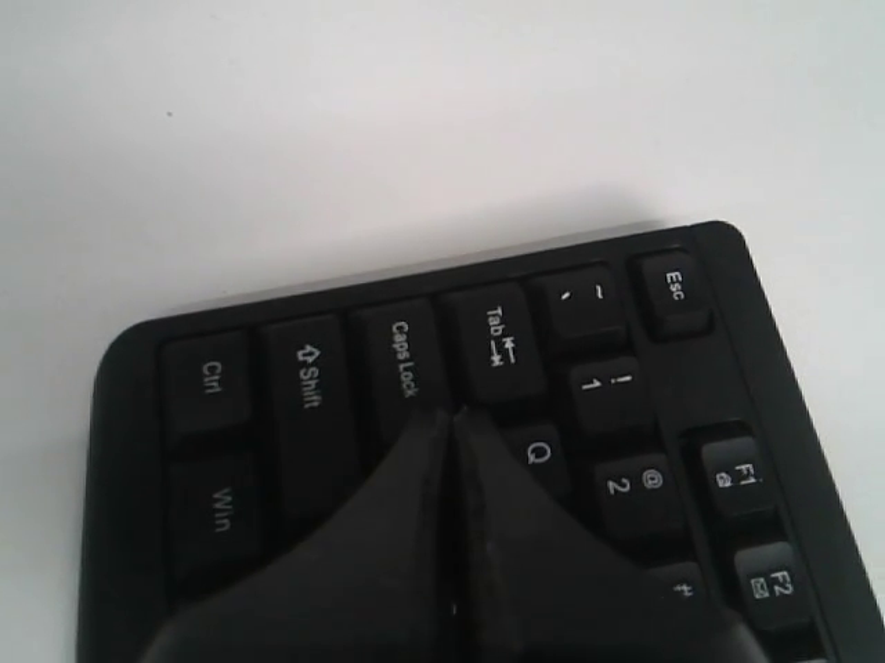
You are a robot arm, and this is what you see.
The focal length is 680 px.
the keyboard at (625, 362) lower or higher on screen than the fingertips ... higher
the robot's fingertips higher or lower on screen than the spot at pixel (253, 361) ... lower
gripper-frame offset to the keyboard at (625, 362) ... right by 0.03 m, then up by 0.02 m, then forward by 0.02 m
